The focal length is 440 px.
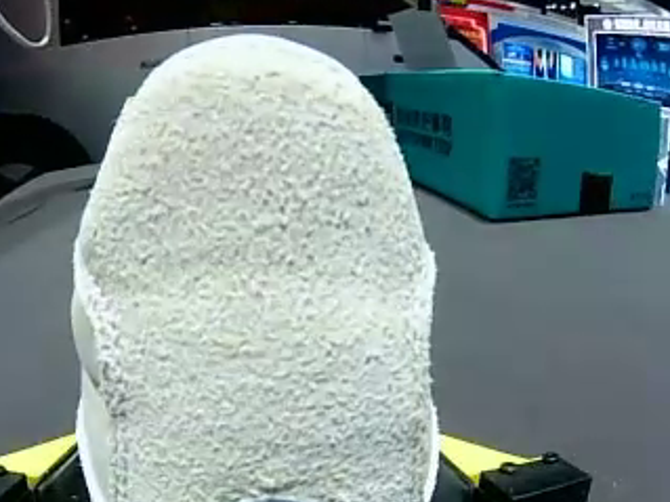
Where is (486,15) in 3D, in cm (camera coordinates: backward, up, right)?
(-505.3, 306.2, 210.0)

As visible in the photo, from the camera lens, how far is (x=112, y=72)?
2165mm

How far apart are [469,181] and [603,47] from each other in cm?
672.7

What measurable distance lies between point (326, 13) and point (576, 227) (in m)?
2.52

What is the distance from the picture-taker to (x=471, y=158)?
0.43 m

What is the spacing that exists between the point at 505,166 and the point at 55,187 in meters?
0.68

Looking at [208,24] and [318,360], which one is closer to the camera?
[318,360]

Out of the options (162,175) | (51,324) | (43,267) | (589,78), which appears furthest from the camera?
(589,78)

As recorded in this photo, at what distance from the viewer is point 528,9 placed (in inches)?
200.87

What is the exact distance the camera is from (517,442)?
0.502 ft

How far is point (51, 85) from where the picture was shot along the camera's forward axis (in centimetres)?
206.5

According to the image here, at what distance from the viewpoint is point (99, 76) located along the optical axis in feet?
7.05

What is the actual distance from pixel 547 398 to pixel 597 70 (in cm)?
681.1

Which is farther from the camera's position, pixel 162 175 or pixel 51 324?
pixel 51 324

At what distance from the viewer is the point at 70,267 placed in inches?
12.27

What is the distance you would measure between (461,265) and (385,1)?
2744 mm

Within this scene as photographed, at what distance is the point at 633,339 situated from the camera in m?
0.22

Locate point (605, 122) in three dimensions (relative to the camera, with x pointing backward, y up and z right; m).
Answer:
(-0.414, 0.143, 0.305)

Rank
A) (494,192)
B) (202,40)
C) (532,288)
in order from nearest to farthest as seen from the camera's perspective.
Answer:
(532,288) < (494,192) < (202,40)

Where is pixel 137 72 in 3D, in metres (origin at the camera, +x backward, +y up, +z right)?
(-2.214, 1.043, -1.075)

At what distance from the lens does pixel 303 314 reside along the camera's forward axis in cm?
5.7

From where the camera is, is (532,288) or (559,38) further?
(559,38)

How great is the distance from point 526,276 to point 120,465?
29.9 centimetres
